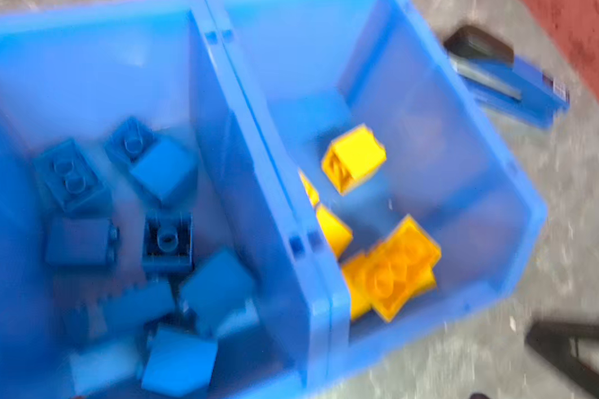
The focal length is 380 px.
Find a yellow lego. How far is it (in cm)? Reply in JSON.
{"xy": [355, 154], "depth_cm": 31.4}
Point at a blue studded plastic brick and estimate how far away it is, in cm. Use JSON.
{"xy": [183, 354], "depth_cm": 23.1}
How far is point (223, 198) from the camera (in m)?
0.294
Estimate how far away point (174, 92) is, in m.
0.292
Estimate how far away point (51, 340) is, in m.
0.223
